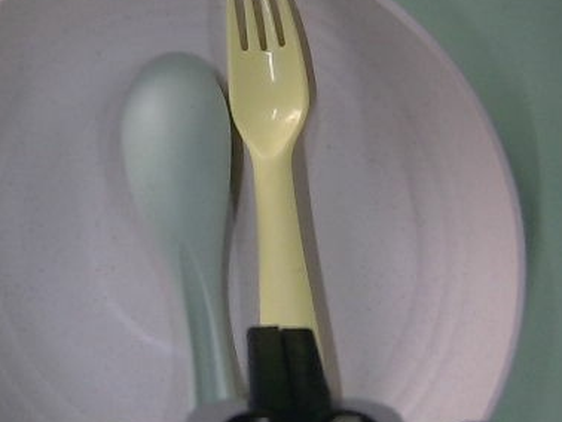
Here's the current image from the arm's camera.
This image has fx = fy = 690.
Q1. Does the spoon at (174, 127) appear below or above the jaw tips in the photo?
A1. Above

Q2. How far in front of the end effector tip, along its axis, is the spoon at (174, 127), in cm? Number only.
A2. 6.2

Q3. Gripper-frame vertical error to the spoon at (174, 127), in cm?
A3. 5.0 up

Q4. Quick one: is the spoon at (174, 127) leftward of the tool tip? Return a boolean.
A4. True

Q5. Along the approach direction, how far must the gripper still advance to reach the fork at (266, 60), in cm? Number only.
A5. 6.5

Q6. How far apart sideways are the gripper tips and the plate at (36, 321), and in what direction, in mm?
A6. 80 left

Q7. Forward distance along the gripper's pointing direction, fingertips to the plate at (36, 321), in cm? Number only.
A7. 7.7

